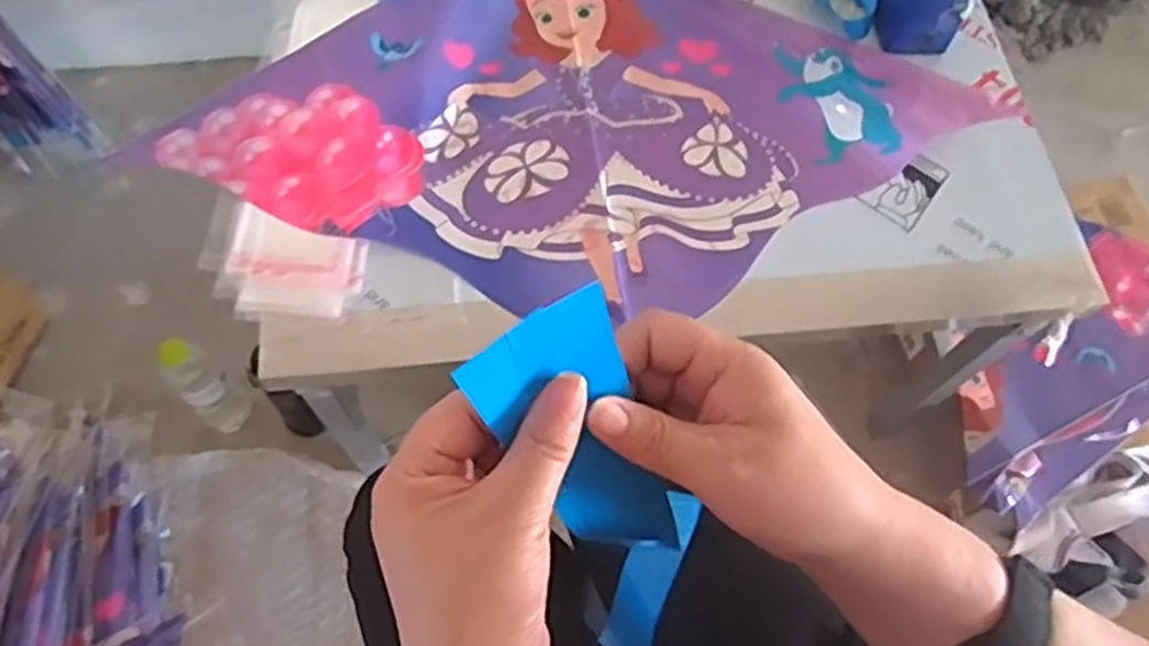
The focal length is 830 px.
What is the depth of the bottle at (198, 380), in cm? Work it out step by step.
Opposite edges: (156, 346), (243, 425)
Physical size ≈ 14.9 cm
Size in pixels = sqrt((243 - 156)^2 + (425 - 346)^2) = 118 px
Depth = focal length * physical size / size in pixels = 830 * 14.9 / 118 = 104.8 cm
